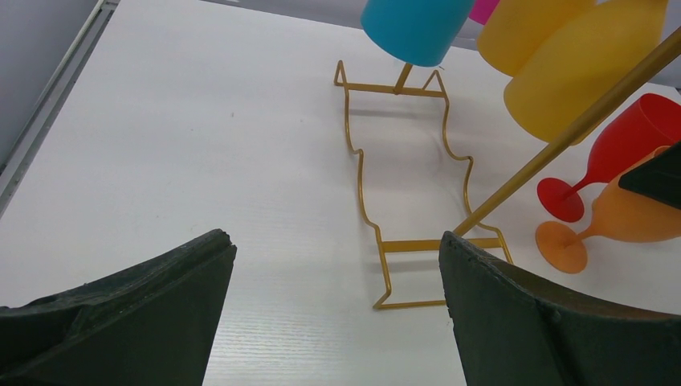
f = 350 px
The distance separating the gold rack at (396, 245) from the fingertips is 21.5 cm.
